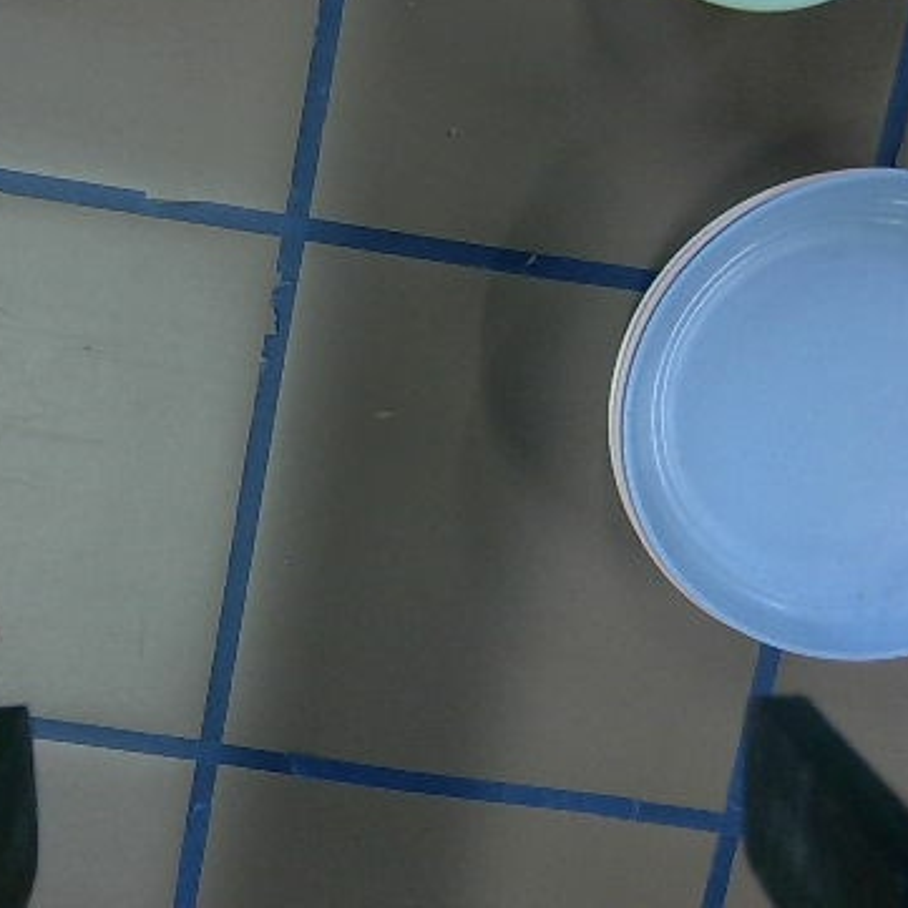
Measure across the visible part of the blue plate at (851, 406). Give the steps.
Physical size ~ 20.4 cm
Opposite edges: (850, 172), (850, 657)
Size in the image = 657 - 172 = 485 px
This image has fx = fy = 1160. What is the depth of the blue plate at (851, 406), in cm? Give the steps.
Depth = focal length * physical size / size in the image = 1160 * 20.4 / 485 = 48.8 cm
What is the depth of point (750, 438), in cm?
50.2
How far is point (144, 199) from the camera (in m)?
0.491
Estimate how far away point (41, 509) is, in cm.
50.9
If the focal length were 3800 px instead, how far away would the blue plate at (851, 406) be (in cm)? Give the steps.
Depth = focal length * physical size / size in the image = 3800 * 20.4 / 485 = 159.8 cm
